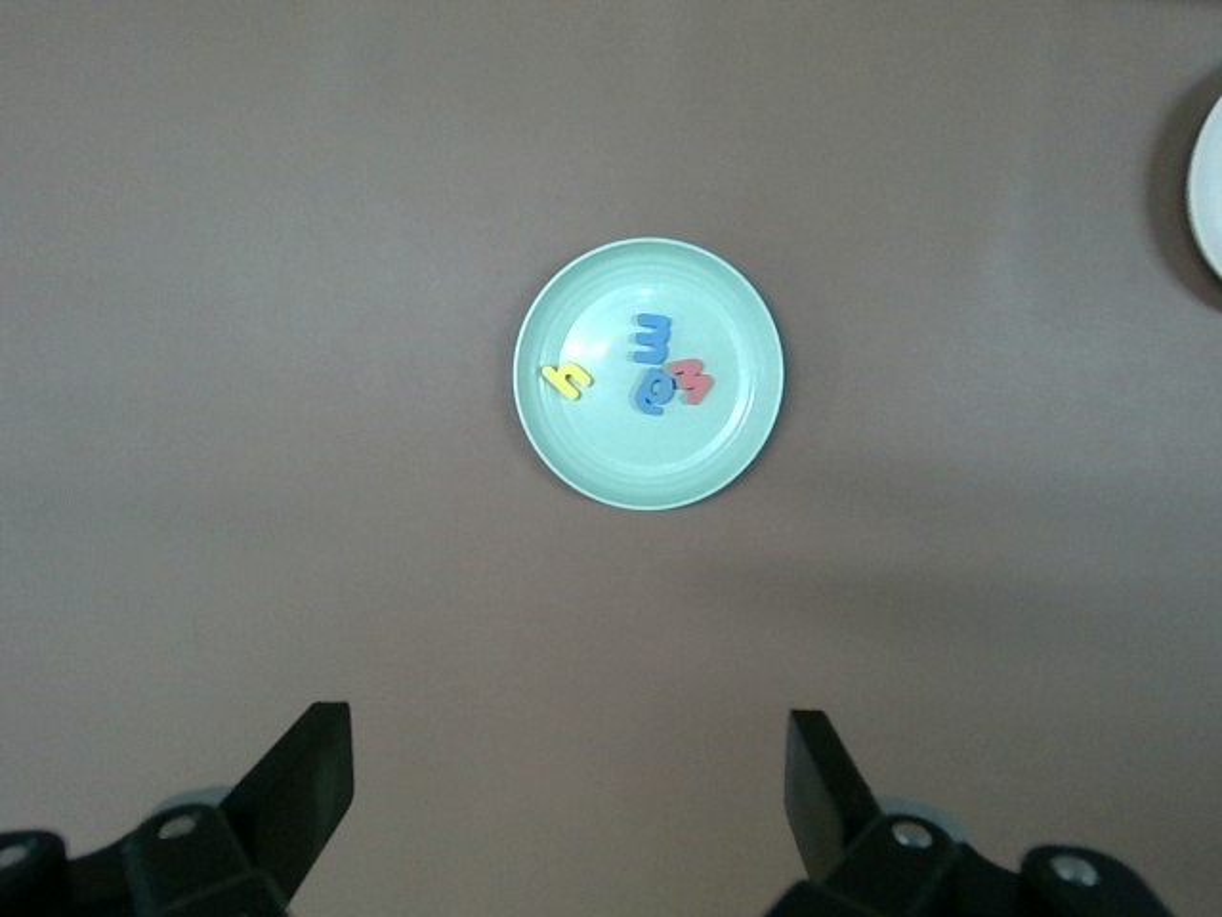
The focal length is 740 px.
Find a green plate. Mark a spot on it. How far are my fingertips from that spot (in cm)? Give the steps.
Where the fingertips would meet: at (570, 746), depth ~ 16.4 cm
Green plate: at (652, 438), depth ~ 57.0 cm
Ahead = object depth - fingertip depth = 57.0 - 16.4 = 40.6 cm
Right of the fingertips ~ 3.7 cm
Down from the fingertips ~ -8.4 cm
Distance = sqrt(ahead**2 + right**2 + down**2) = sqrt(40.6**2 + 3.7**2 + (-8.4)**2) = 41.6 cm
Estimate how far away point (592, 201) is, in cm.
55.8
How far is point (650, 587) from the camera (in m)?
0.591
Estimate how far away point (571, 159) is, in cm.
55.5
